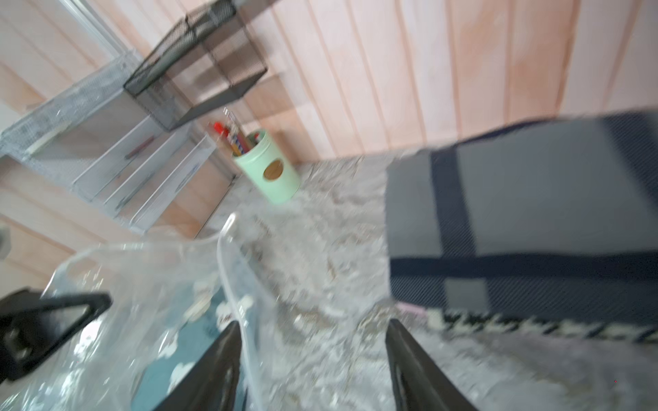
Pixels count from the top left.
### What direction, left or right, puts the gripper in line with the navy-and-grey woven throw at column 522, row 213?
Right

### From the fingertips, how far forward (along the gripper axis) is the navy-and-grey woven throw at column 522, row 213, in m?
0.146 m

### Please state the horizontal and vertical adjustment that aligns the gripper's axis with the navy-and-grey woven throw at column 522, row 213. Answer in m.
Right by 0.210 m, down by 0.026 m

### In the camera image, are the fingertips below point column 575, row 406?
No

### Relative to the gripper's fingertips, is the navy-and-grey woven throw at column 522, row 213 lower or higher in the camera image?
Higher

